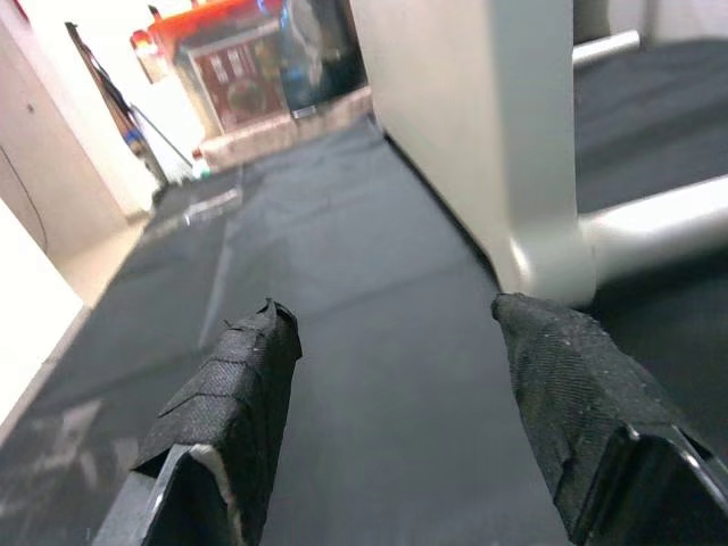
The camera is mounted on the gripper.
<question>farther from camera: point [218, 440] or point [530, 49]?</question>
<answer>Point [530, 49] is more distant.</answer>
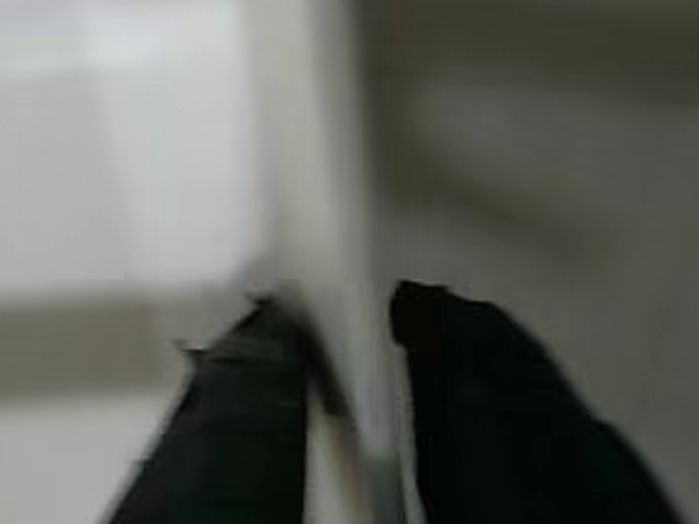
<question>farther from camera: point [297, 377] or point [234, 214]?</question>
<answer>Point [234, 214] is more distant.</answer>
